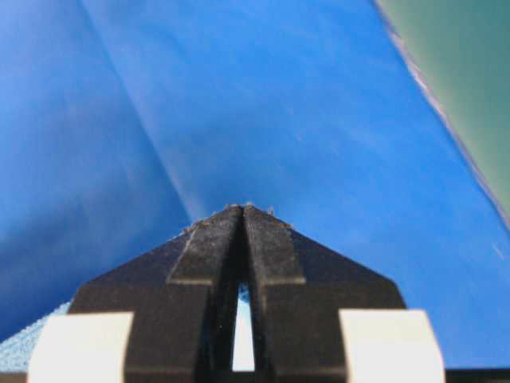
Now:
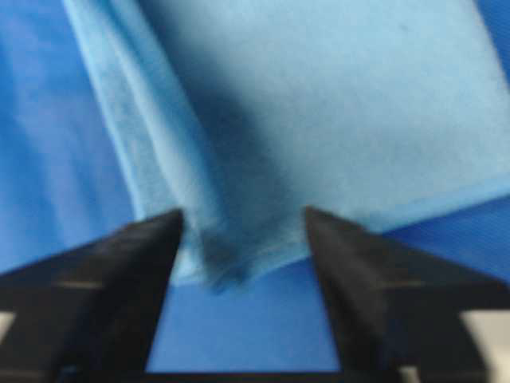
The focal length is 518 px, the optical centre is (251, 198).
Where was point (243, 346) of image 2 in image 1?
out of view
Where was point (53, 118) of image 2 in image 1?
out of view
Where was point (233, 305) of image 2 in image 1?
out of view
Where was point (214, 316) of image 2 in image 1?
out of view
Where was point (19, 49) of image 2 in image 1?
out of view
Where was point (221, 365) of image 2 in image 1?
out of view
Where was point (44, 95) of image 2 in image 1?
out of view
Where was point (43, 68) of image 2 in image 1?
out of view
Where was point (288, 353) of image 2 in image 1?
out of view
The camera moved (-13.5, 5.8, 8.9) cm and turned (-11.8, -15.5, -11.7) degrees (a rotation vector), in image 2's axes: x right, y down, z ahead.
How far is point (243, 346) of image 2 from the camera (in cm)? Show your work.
Same point in image 1: out of view, so can't triangulate
Depth ≈ 20.7 cm
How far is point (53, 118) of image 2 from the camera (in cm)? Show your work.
Same point in image 1: out of view, so can't triangulate
Depth ≈ 22.7 cm
